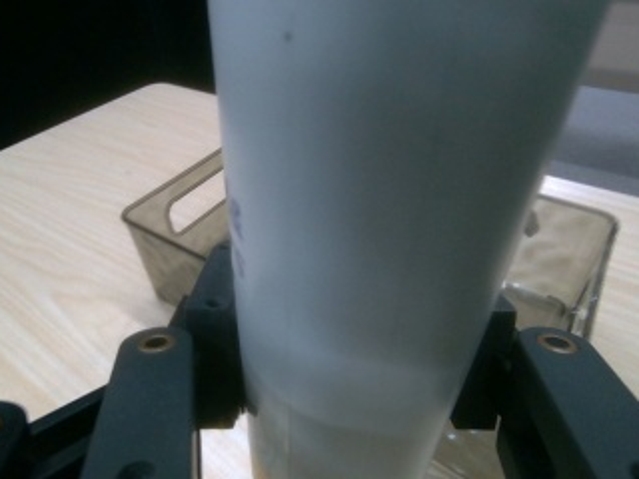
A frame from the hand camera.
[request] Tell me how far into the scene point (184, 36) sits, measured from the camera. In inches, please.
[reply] About 54.0 inches.
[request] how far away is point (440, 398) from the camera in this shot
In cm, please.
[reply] About 6.9 centimeters.
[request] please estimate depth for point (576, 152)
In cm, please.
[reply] About 162.8 centimeters.
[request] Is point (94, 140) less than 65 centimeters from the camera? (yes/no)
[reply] Yes.
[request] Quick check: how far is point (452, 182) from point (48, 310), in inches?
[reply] About 13.7 inches.
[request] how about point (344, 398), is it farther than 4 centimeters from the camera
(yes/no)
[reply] Yes.
